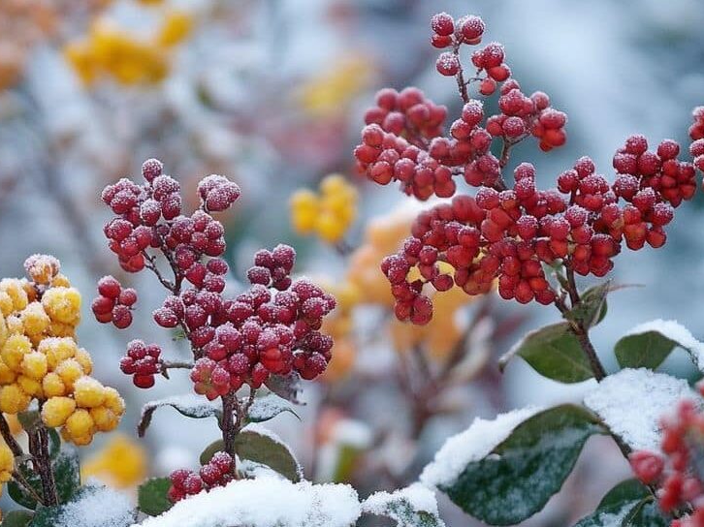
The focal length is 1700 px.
Let me check the distance from the spot at (133, 225) to the green leaf at pixel (524, 466).
a. 20.3 cm b. 14.1 cm c. 9.8 cm
Answer: b
Work out how far the spot at (142, 248) is from the camera's viewpoint.
a. 44.6 cm b. 101.0 cm c. 67.1 cm
Answer: a
the depth at the green leaf at pixel (524, 466)?
a. 49.8 cm b. 104.1 cm c. 23.8 cm
Answer: a
How far off is the spot at (142, 248) from the spot at (202, 307)?
a. 2.2 cm b. 1.2 cm c. 0.6 cm d. 4.2 cm
Answer: a
What depth does the camera see the spot at (202, 307) at?
a. 134.1 cm b. 25.4 cm c. 77.0 cm d. 44.2 cm
Answer: d
How far does the spot at (133, 225) lie from the point of view of this shot?
a. 20.9 cm b. 45.3 cm
Answer: b
